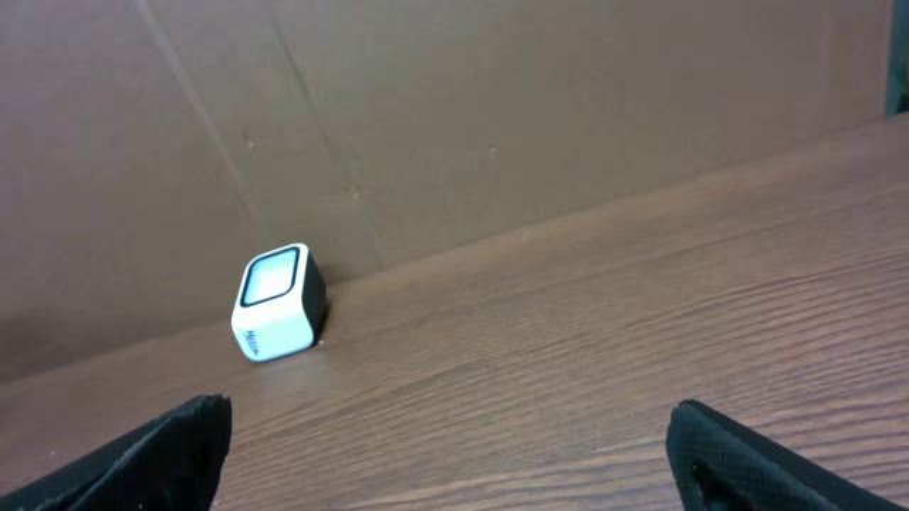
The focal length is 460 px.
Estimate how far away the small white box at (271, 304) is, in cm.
52.6
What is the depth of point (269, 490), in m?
0.352
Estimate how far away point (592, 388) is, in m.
0.336
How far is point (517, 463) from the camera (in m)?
0.301
